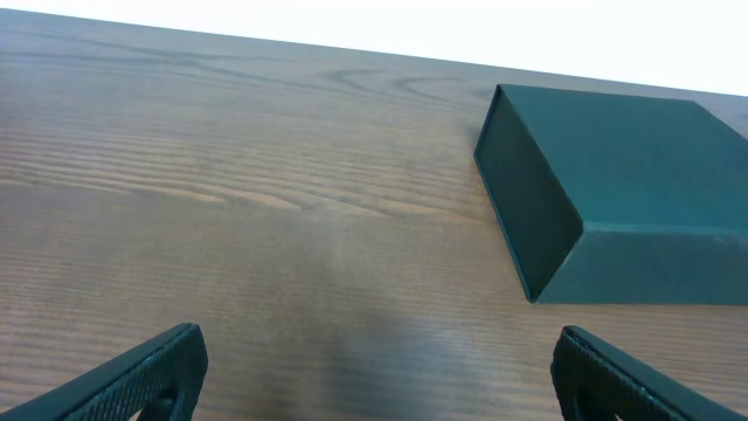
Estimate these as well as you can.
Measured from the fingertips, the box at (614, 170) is 242 millimetres away.
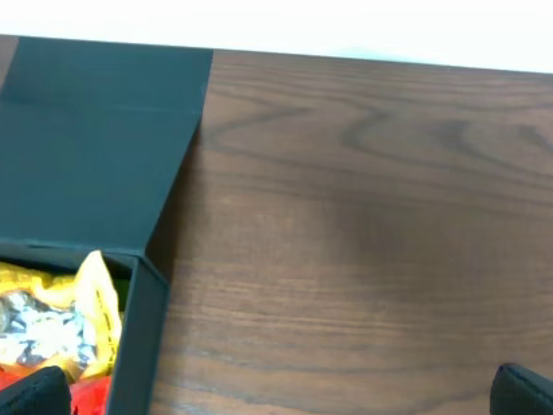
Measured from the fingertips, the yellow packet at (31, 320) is 259 millimetres away.
